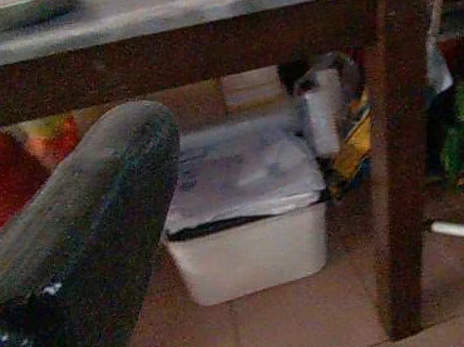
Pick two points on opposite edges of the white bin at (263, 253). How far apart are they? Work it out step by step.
True size: about 29.1 cm
Opposite edges: (181, 271), (325, 241)
Size in the image = sqrt((325 - 181)^2 + (271 - 241)^2) = 147 px
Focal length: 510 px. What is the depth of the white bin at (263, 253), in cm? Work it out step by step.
Distance = focal length * true size / size in the image = 510 * 29.1 / 147 = 101.0 cm
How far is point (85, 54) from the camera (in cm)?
50.7
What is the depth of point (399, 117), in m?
0.670
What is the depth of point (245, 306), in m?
1.035
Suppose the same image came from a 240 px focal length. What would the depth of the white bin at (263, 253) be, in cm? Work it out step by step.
Distance = focal length * true size / size in the image = 240 * 29.1 / 147 = 47.5 cm
